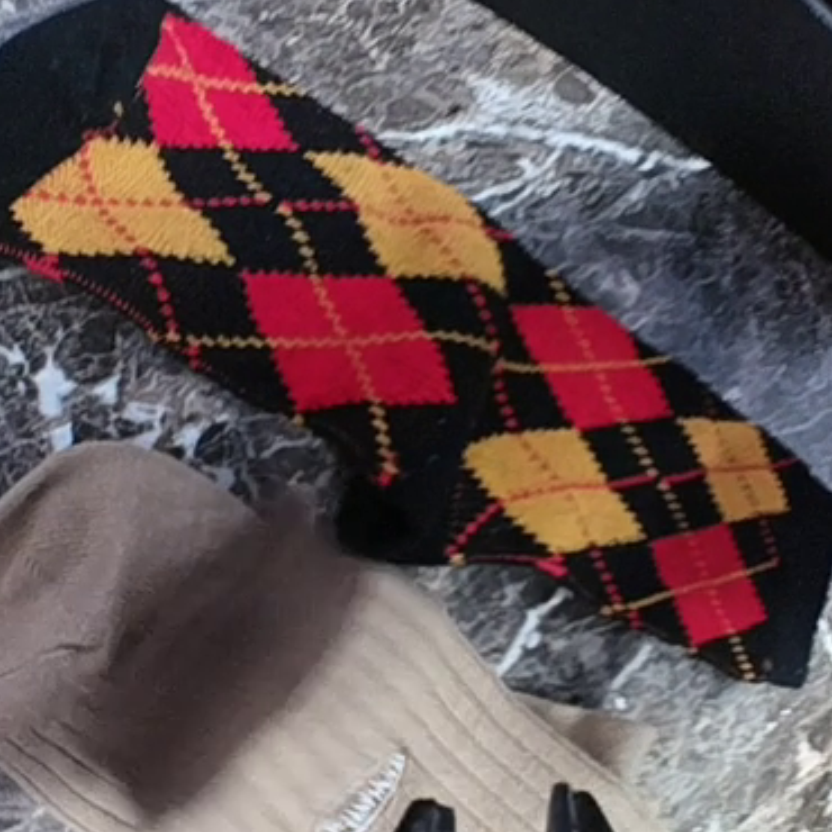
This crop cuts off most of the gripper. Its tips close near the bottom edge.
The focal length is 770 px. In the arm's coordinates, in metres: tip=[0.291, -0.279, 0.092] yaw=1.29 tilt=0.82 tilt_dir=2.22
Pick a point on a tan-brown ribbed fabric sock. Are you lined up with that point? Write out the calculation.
Tan-brown ribbed fabric sock: at (230, 700)
Going straight down, the gripper lands at: (342, 744)
Error right in the picture ≈ -0.021 m
Error up in the picture ≈ 0.009 m
Picture right, in the arm's axes = (cos(yaw), sin(yaw)) = (cos(1.29), sin(1.29)) = (0.277, 0.961)
Picture up, in the arm's axes = (-sin(yaw), cos(yaw)) = (-0.961, 0.277)
Move = error right × picture right + error up × picture up = -0.021 × (0.277, 0.961) + 0.009 × (-0.961, 0.277) = (-0.014, -0.018) m
Target = tip + move = (0.291, -0.279) + (-0.014, -0.018) = (0.277, -0.297) m
Distance to move = √((-0.014)² + (-0.018)²) = 0.023 m
Lined up (within 0.02 m)? 0.023 ≥ 0.02, so no
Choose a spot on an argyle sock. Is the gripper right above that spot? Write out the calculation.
Argyle sock: at (127, 156)
Going straight down, the gripper lands at: (342, 744)
Error right in the picture ≈ -0.049 m
Error up in the picture ≈ 0.117 m
Picture right, in the arm's axes = (cos(yaw), sin(yaw)) = (cos(1.29), sin(1.29)) = (0.277, 0.961)
Picture up, in the arm's axes = (-sin(yaw), cos(yaw)) = (-0.961, 0.277)
Move = error right × picture right + error up × picture up = -0.049 × (0.277, 0.961) + 0.117 × (-0.961, 0.277) = (-0.126, -0.015) m
Target = tip + move = (0.291, -0.279) + (-0.126, -0.015) = (0.165, -0.294) m
Distance to move = √((-0.126)² + (-0.015)²) = 0.127 m
Lined up (within 0.02 m)? 0.127 ≥ 0.02, so no
